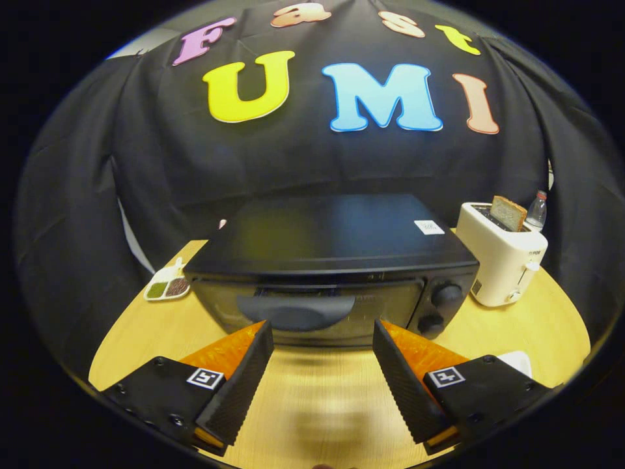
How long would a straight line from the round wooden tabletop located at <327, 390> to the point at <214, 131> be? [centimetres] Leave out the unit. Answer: 77.4
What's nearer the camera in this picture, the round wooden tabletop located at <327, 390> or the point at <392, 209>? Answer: round wooden tabletop located at <327, 390>
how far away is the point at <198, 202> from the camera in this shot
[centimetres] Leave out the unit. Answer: 64.8
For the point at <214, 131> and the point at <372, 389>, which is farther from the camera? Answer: point at <214, 131>
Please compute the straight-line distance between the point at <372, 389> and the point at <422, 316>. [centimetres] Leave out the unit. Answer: 13.6
